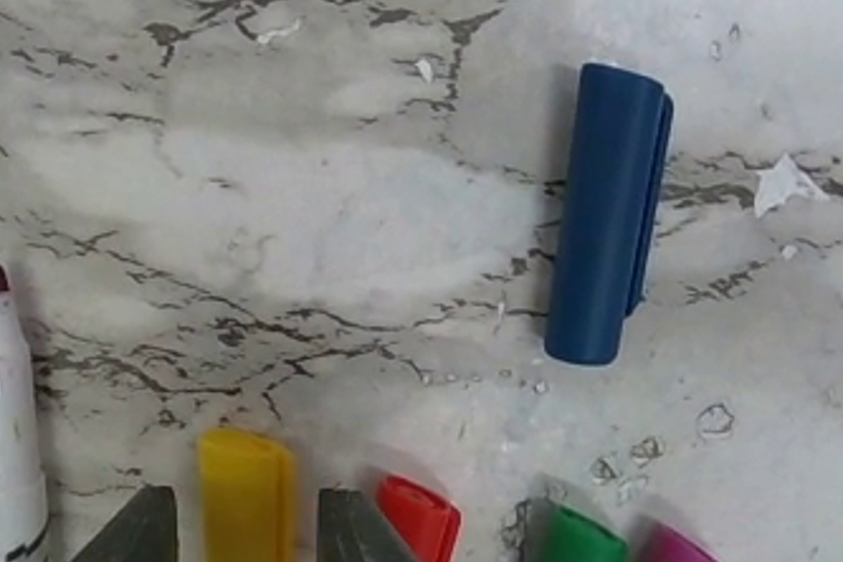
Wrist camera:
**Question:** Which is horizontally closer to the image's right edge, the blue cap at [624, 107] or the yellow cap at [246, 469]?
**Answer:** the blue cap

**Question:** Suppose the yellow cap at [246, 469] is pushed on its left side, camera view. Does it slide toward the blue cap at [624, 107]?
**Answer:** yes

